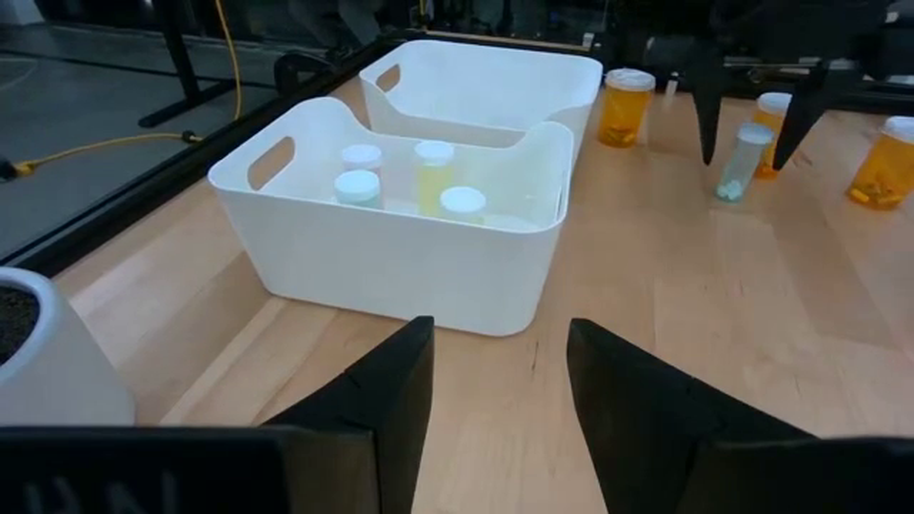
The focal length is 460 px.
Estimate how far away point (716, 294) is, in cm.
30.3
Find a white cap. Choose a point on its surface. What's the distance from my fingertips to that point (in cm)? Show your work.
Where the fingertips would meet: pixel (504, 342), depth ≈ 11.0 cm
White cap: pixel (357, 184), depth ≈ 27.8 cm
Ahead = object depth - fingertip depth = 27.8 - 11.0 = 16.8 cm
Right of the fingertips ≈ -7.2 cm
Down from the fingertips ≈ -6.5 cm
Total distance = sqrt(ahead^2 + right^2 + down^2) = sqrt(16.8^2 + (-7.2)^2 + (-6.5)^2) = 19.4 cm
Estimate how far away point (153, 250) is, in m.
0.321
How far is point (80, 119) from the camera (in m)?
2.280
